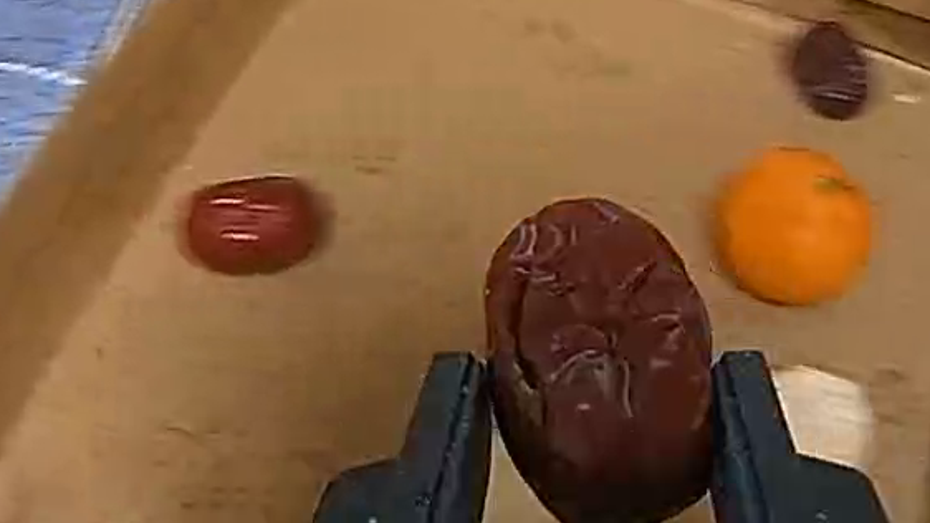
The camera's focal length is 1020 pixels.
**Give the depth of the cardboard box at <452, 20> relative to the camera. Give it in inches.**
Approximately 11.0 inches.

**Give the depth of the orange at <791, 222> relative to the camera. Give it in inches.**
Approximately 8.6 inches.

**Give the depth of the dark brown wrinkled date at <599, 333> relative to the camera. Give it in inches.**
Approximately 4.4 inches.

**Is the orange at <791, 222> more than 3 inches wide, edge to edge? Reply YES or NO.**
NO.

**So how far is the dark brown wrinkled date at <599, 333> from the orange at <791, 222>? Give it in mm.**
Approximately 113 millimetres.

